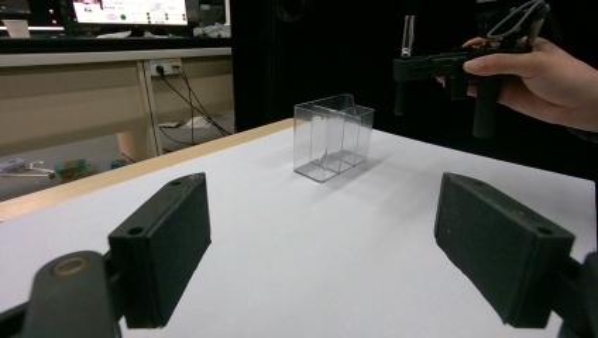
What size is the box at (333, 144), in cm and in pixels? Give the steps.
True size ≈ 12.6 cm
Edges: (333, 96), (333, 176)
Apparent size = 176 - 96 = 80 px
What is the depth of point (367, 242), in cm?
32.6
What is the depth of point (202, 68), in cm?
170.0
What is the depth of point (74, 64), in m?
1.275
